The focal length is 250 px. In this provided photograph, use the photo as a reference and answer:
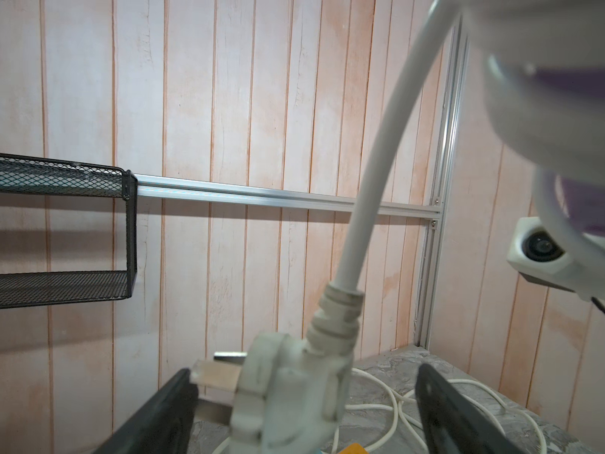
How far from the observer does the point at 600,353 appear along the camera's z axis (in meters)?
0.469

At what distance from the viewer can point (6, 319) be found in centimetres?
34.5

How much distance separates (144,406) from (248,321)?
0.462 m

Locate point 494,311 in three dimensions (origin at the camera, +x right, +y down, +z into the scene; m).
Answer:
(0.478, 0.196, 0.618)

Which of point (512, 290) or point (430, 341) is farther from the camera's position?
point (430, 341)

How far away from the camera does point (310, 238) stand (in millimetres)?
572

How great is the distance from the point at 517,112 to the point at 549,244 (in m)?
0.131

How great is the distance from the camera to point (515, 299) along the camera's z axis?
58.5 cm

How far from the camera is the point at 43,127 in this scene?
0.346 metres

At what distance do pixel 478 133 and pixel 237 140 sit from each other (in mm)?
617

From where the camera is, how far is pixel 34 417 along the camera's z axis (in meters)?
0.365

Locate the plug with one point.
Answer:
(291,397)

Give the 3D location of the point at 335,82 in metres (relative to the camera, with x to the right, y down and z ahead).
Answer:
(0.072, -0.296, 0.565)

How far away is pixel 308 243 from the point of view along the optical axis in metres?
0.570

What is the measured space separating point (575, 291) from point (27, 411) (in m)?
0.621

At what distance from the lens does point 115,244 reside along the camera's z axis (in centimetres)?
39.8

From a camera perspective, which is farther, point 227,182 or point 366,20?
point 366,20

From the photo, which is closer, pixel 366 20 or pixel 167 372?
pixel 167 372
